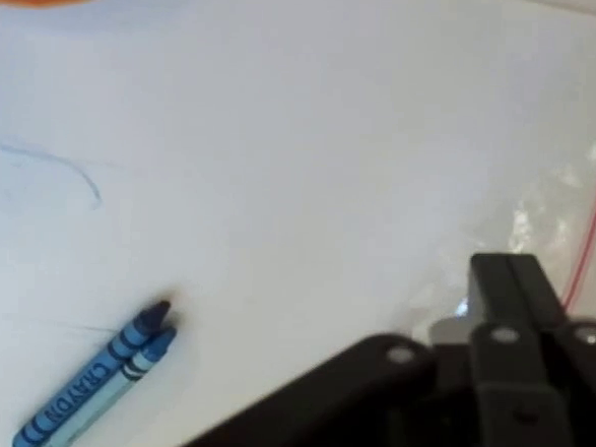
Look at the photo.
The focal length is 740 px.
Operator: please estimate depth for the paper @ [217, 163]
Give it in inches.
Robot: About 8.3 in.
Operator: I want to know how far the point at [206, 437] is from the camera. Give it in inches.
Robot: About 4.0 in.
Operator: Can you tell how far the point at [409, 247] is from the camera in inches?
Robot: About 9.0 in.
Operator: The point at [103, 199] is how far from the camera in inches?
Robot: About 8.5 in.
